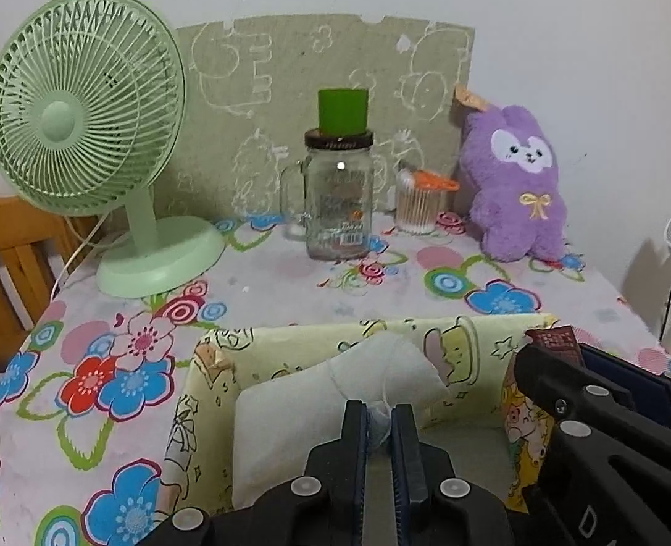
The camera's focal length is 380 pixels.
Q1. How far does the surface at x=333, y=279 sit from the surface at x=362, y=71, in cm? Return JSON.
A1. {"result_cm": 27.5}

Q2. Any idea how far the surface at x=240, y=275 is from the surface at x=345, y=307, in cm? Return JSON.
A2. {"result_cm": 12.8}

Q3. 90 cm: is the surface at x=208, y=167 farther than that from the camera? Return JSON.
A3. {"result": false}

